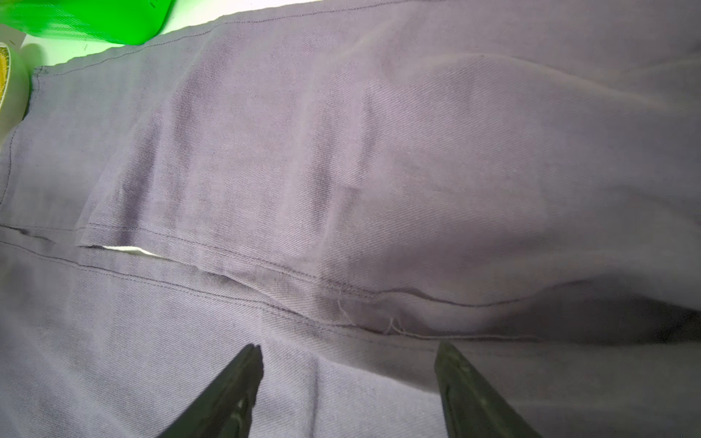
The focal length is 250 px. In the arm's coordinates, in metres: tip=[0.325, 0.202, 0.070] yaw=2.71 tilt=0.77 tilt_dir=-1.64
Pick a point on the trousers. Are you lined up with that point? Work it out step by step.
Trousers: pixel (341, 151)
Where the gripper would land if lowered straight down: (378, 333)
Offset right in the picture: about -0.023 m
Offset up in the picture: about 0.109 m
Picture right, in the arm's axes = (cos(yaw), sin(yaw)) = (cos(2.71), sin(2.71)) = (-0.908, 0.418)
Picture up, in the arm's axes = (-sin(yaw), cos(yaw)) = (-0.418, -0.908)
Move = offset right * picture right + offset up * picture up = -0.023 * (-0.908, 0.418) + 0.109 * (-0.418, -0.908) = (-0.025, -0.109) m
Goal = tip + move = (0.325, 0.202) + (-0.025, -0.109) = (0.300, 0.093) m
Length of the move = sqrt((-0.025)^2 + (-0.109)^2) = 0.112 m
Lined up (within 0.02 m)? 0.112 >= 0.02, so no
